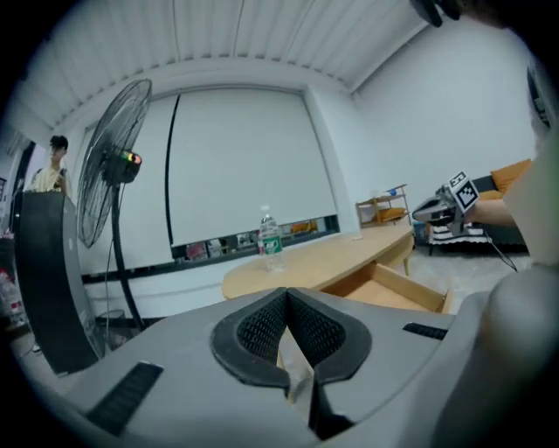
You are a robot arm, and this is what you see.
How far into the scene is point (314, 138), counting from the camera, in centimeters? 151.5
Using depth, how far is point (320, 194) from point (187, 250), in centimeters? 148.7
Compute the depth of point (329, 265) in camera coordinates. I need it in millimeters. 384
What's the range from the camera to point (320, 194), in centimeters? 145.2
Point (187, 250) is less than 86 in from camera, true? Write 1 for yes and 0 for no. 1
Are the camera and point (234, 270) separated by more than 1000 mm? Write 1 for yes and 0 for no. 0
